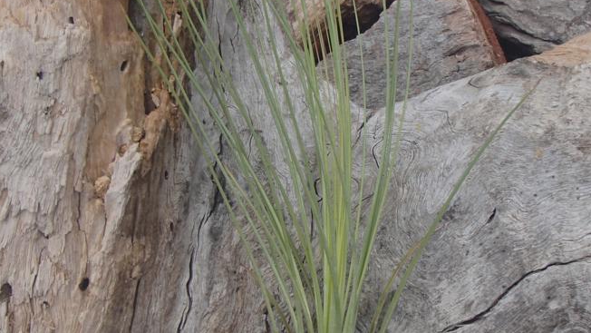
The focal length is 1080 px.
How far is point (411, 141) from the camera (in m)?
0.86
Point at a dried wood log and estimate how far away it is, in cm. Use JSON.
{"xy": [423, 44], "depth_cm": 94.2}
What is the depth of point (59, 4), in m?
0.84
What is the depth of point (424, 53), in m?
0.94
